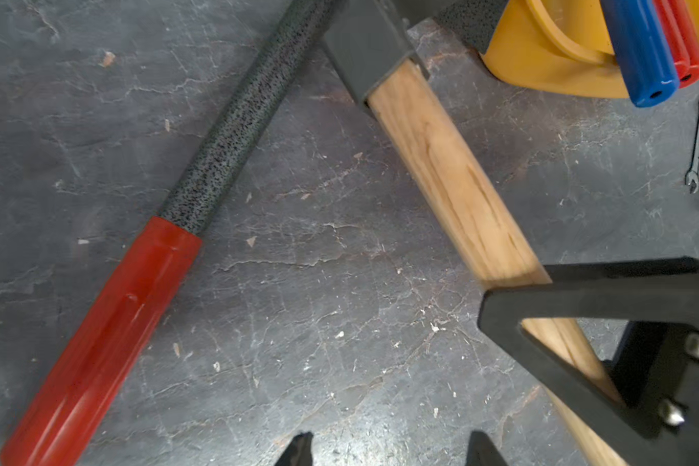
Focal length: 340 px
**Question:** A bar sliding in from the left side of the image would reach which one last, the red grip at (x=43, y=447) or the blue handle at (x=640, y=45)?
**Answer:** the blue handle

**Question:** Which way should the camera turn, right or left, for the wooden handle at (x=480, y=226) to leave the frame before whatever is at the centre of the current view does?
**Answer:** left

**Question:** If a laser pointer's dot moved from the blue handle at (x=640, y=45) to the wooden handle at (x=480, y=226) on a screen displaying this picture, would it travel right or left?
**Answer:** left

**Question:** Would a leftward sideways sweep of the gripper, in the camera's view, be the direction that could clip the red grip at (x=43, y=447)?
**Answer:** yes

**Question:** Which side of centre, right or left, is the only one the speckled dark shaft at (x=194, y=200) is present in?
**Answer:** left

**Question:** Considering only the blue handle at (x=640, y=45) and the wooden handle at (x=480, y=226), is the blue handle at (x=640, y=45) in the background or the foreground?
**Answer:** the background

